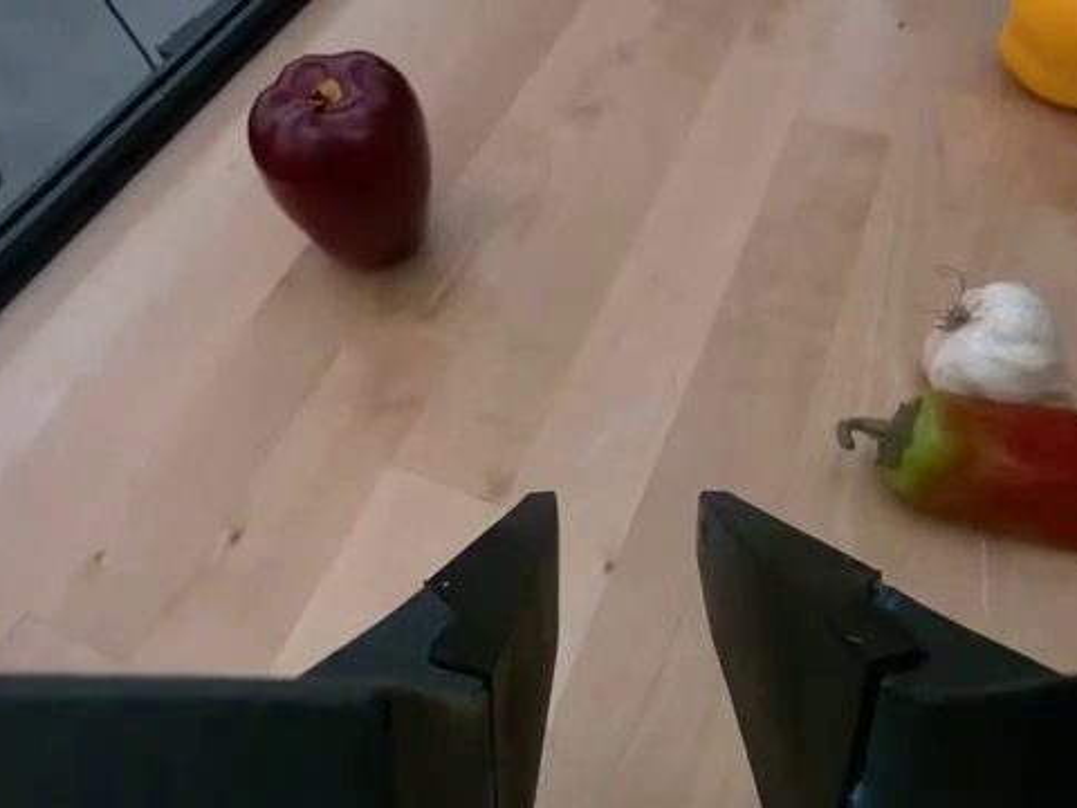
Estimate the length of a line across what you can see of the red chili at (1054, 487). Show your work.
True span ≈ 4.4 cm
Opposite edges: (1043, 540), (1072, 410)
Span in the image = √((1072 - 1043)² + (540 - 410)²) = 133 px
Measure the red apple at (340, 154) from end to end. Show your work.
True span ≈ 8.2 cm
Opposite edges: (324, 56), (359, 266)
Span in the image = √((359 - 324)² + (266 - 56)²) = 213 px
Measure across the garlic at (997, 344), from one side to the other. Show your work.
True span ≈ 4.2 cm
Opposite edges: (997, 283), (997, 400)
Span in the image = 400 - 283 = 117 px
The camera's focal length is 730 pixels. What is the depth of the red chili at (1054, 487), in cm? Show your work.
Depth = focal length × true span / span in the image = 730 × 4.4 / 133 = 24.2 cm
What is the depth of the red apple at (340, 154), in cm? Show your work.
Depth = focal length × true span / span in the image = 730 × 8.2 / 213 = 28.1 cm
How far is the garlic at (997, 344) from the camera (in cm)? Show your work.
Depth = focal length × true span / span in the image = 730 × 4.2 / 117 = 26.2 cm
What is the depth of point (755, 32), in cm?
40.4
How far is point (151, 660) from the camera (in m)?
0.247
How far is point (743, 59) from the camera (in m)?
0.392
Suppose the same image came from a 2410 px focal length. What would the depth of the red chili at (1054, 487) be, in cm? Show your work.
Depth = focal length × true span / span in the image = 2410 × 4.4 / 133 = 79.7 cm
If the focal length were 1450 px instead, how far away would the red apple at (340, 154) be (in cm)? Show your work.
Depth = focal length × true span / span in the image = 1450 × 8.2 / 213 = 55.8 cm
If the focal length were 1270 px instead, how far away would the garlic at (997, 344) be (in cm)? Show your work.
Depth = focal length × true span / span in the image = 1270 × 4.2 / 117 = 45.6 cm
